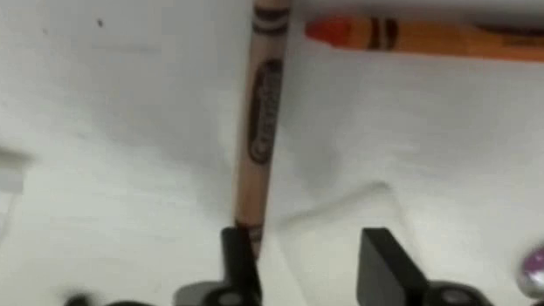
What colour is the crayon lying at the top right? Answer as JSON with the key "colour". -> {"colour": "orange"}
Now determine: the spot at pixel <214, 211> or the spot at pixel <84, 67>, which is farther from the camera? -> The spot at pixel <214, 211>.
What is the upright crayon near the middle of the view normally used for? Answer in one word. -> Drawing
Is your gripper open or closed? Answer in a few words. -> It is open
